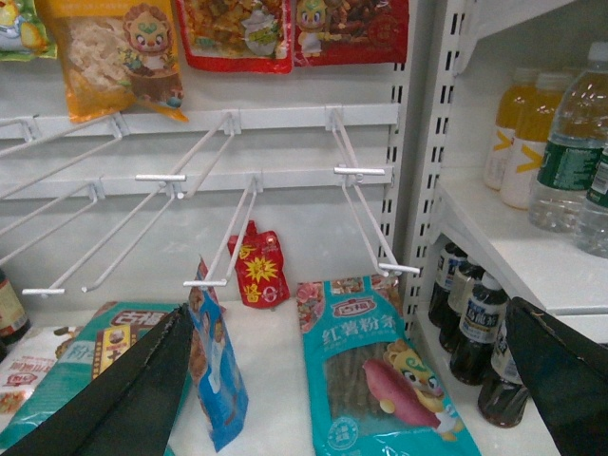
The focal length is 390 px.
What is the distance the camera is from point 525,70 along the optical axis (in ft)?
1.702

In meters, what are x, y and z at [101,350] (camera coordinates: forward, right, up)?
(0.535, -0.297, -0.159)

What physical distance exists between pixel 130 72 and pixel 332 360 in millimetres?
487

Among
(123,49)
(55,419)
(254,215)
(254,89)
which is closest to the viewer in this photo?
(55,419)

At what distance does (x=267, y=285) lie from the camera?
71.2cm

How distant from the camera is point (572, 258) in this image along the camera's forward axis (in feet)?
1.426

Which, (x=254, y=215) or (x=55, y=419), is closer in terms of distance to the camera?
(x=55, y=419)

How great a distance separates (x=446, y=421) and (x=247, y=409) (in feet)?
0.887

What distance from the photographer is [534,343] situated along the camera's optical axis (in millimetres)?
90

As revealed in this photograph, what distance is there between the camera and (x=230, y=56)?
50.0 cm

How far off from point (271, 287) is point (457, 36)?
509 millimetres

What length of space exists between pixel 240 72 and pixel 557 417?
0.558m

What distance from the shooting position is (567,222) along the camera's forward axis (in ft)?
1.553

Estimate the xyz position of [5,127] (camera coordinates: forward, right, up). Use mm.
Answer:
(545, -441, 159)

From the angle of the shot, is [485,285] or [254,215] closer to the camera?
[485,285]

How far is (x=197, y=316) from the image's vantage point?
0.430 meters

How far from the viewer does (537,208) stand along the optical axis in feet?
1.616

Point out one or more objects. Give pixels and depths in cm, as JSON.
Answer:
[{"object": "teal snack bag", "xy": [375, 375], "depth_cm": 53.1}]
